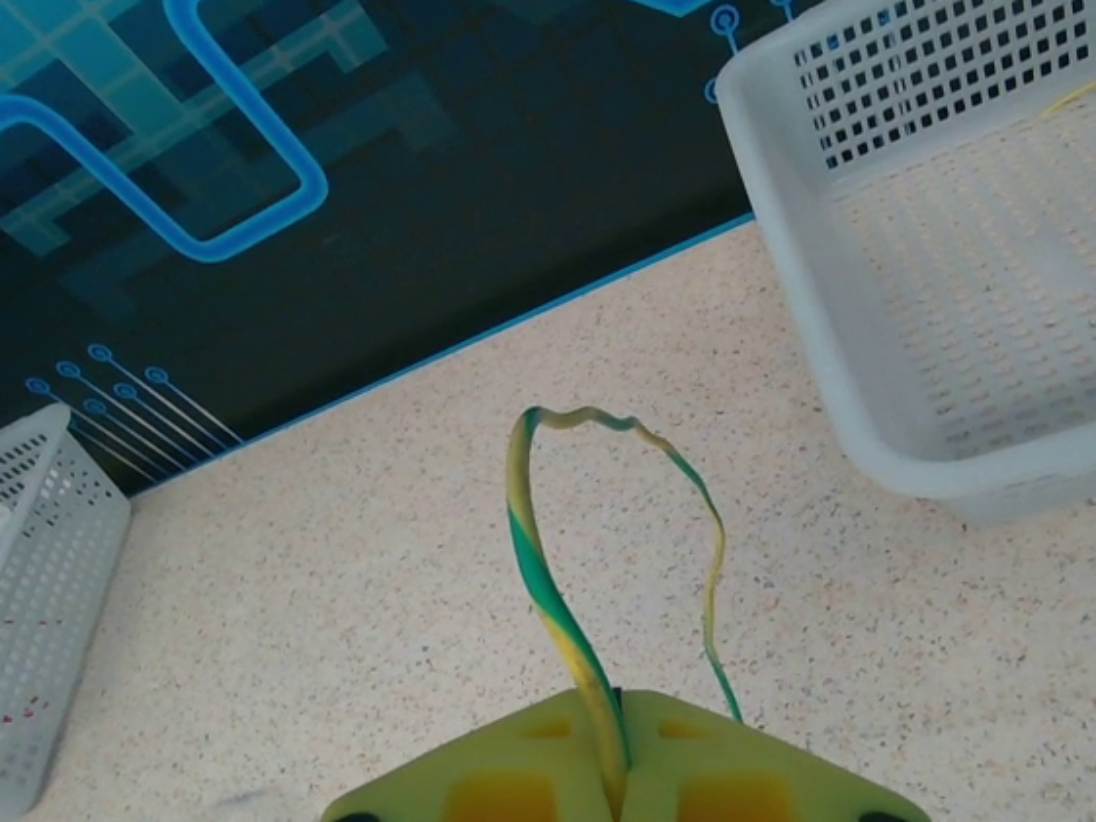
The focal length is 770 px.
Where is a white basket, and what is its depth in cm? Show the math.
Pixel: (53, 518)
Edge pixels: (54, 405), (54, 748)
Apparent size = 748 - 405 = 343 px
Physical size ~ 27.8 cm
Depth = focal length * physical size / apparent size = 770 * 27.8 / 343 = 62.4 cm
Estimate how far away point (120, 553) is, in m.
0.659
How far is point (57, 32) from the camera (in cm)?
43.8
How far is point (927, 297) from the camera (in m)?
0.425
